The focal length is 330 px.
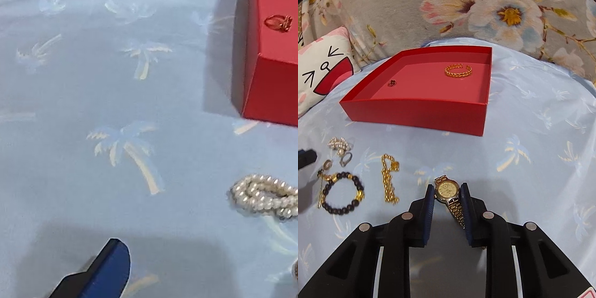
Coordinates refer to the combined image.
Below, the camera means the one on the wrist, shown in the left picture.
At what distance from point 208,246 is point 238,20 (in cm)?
22.2

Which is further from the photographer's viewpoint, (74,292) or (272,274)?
(272,274)

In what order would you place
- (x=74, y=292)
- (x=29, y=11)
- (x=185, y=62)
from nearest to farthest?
(x=74, y=292)
(x=185, y=62)
(x=29, y=11)

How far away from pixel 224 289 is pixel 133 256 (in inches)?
1.62

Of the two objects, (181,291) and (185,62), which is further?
(185,62)

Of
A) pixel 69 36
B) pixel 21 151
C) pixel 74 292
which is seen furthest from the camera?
pixel 69 36

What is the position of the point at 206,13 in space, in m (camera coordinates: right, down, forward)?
(0.049, -0.128, 0.290)

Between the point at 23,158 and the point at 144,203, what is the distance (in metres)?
0.075

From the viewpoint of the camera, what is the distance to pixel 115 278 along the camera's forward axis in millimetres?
104

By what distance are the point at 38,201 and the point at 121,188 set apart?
0.043m

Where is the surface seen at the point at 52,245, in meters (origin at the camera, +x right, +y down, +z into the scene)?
(-0.046, 0.042, 0.142)

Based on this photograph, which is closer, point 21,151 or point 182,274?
point 182,274

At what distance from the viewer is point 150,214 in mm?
152

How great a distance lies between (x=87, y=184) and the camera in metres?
0.164

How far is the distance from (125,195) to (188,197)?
0.031 m

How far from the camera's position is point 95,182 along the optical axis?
16.5 centimetres

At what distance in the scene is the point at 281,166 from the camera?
0.556ft

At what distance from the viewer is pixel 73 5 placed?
0.300m

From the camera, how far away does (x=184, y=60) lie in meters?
0.239

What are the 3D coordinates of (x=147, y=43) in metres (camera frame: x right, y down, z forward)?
(-0.004, -0.083, 0.255)

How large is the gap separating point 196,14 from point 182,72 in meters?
0.095

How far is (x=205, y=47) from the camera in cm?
25.2

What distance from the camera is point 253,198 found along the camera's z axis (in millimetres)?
149
